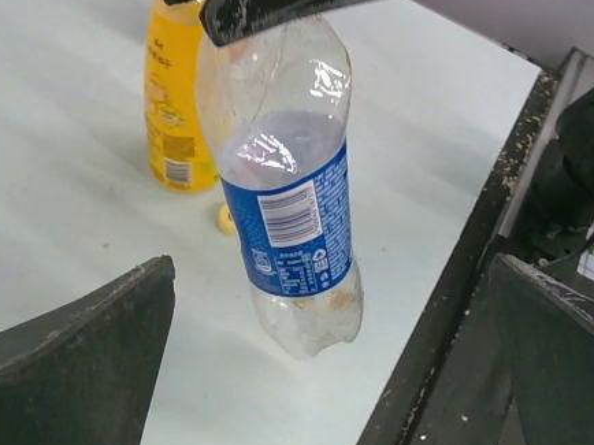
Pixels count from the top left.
nearer of the yellow bottle at (174, 97) and the point at (190, 208) ... the yellow bottle at (174, 97)
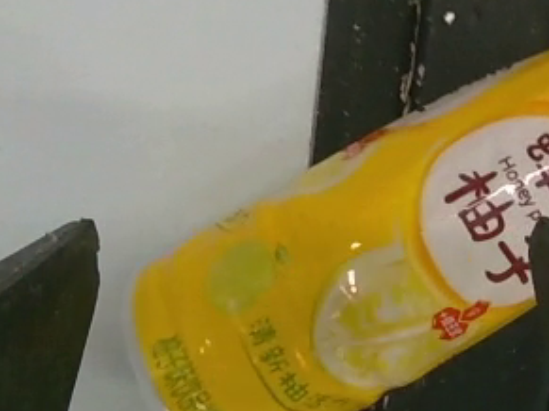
nearer of the point at (219, 134) and the point at (383, 304) ... the point at (383, 304)
